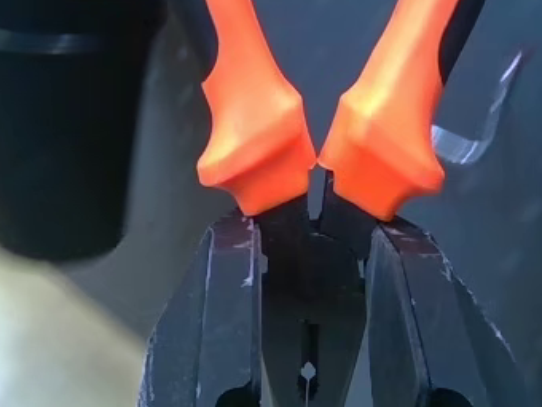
The metal hook at x=487, y=126 from pixel x=251, y=296, distance? Measure in cm. Digits only.
Answer: 15.4
Which has more distance from the camera: pixel x=451, y=107 or pixel x=201, y=276?
Answer: pixel x=451, y=107
What's the range from the camera to the metal hook at x=487, y=126? Measure in cm. Digits only.
Answer: 21.8
